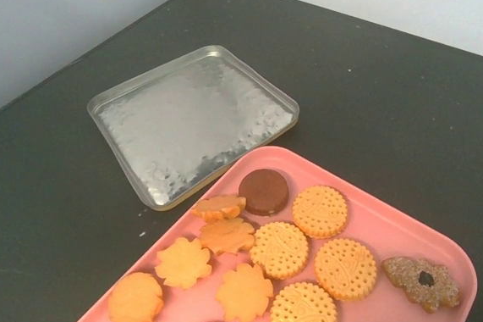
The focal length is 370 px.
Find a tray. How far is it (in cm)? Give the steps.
Position in the image: (188, 115)
Opposite edges: (119, 161), (256, 73)
Size in pixels = sqrt((256 - 119)^2 + (161 - 73)^2) = 163 px
Actual size: about 18.6 cm
Distance from the camera = focal length * actual size / size in pixels = 370 * 18.6 / 163 = 42.2 cm
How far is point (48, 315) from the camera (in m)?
0.285
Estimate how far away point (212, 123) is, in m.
0.398
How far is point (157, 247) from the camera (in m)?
0.301
